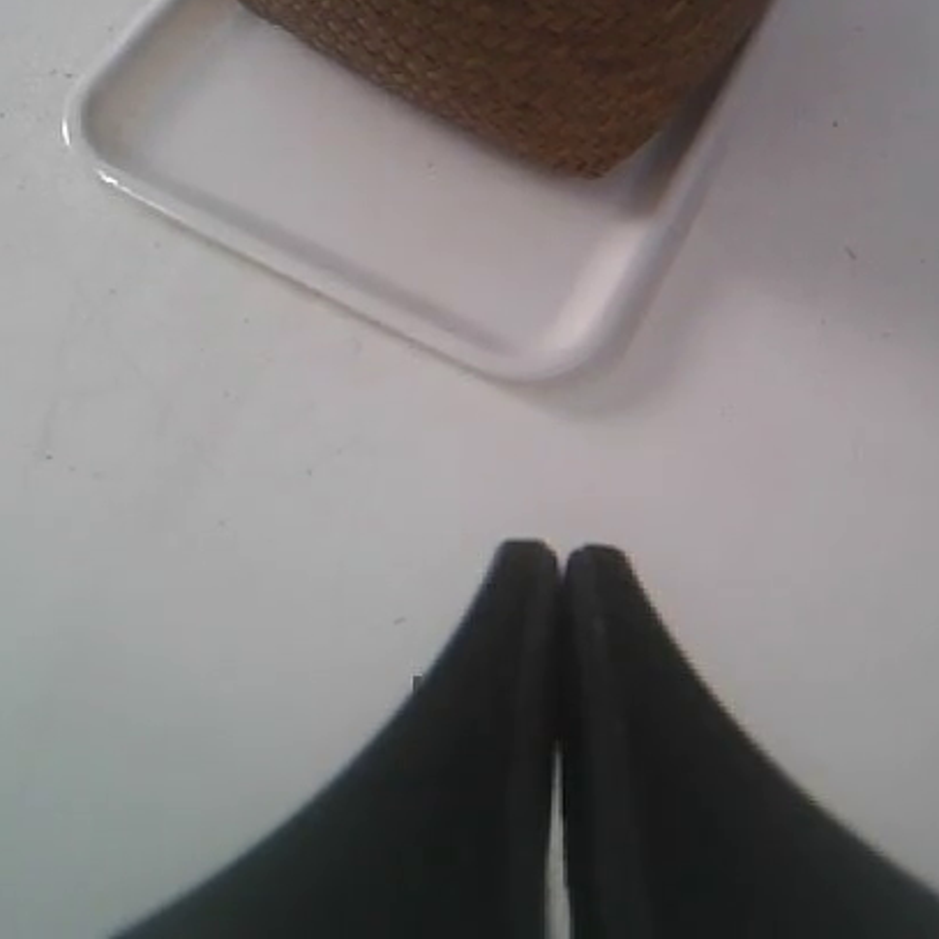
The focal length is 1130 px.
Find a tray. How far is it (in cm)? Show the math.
Position in the image: (506, 264)
Opposite edges: (71, 99), (679, 232)
Size in pixels = sqrt((679 - 71)^2 + (232 - 99)^2) = 622 px
Real size ≈ 21.0 cm
Depth = focal length * real size / size in pixels = 1130 * 21.0 / 622 = 38.2 cm
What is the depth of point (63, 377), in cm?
34.2
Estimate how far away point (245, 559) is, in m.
0.32
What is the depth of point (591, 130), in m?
0.36
